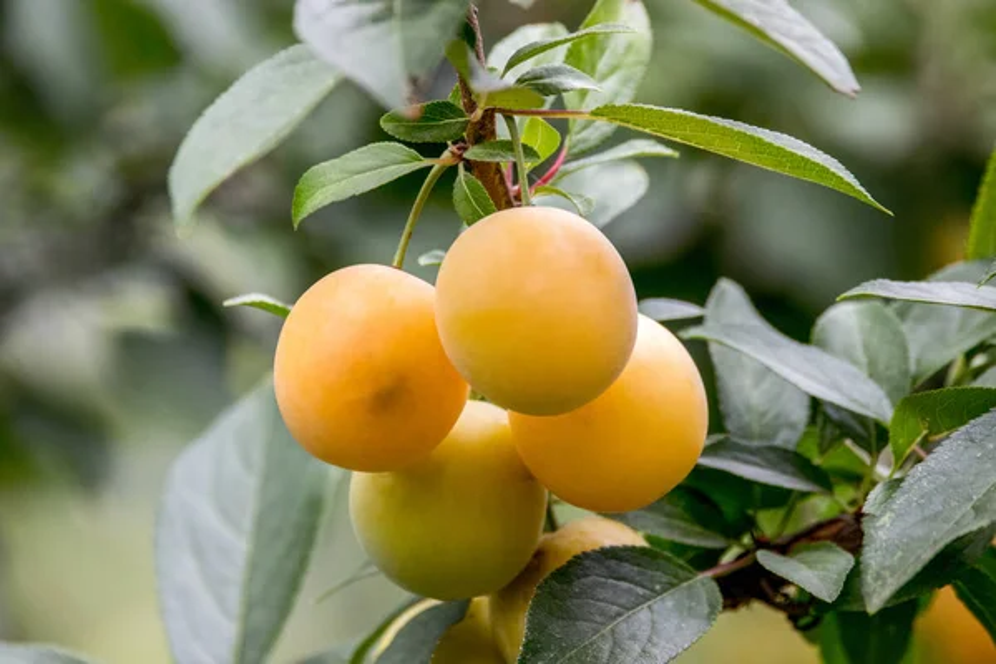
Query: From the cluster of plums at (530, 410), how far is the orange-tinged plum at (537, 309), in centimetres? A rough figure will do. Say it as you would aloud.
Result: two centimetres
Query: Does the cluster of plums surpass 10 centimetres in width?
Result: no
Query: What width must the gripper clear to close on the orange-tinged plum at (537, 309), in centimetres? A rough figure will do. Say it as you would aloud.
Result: four centimetres
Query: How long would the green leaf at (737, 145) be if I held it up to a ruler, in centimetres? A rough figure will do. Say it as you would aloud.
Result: five centimetres
